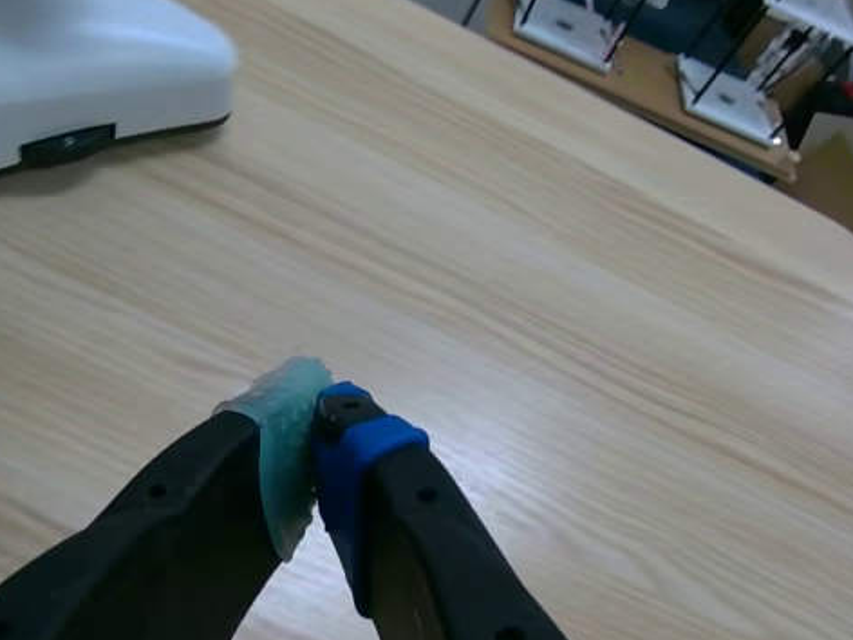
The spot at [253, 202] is 0.0 inches above the table.
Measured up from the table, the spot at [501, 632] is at 7.6 inches.
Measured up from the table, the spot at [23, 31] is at 2.2 inches.
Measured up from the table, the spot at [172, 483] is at 6.6 inches.
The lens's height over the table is 10.1 inches.
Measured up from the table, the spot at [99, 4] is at 2.2 inches.
